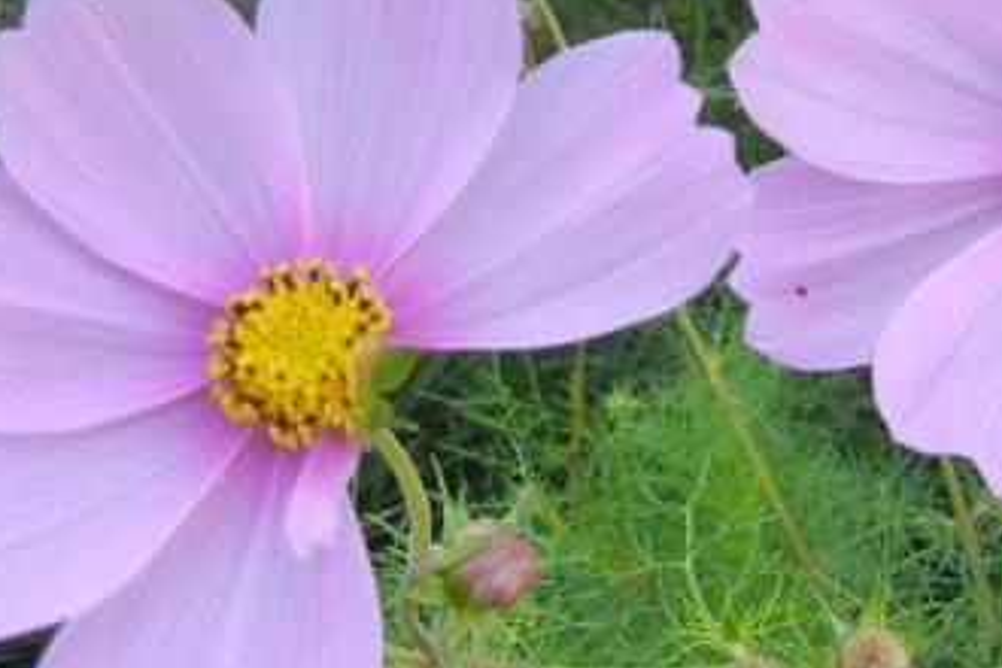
Q: Hey, how wide's the yellow disk floret at (299,350)? Measure in centimetres.
A: approximately 1.6 centimeters
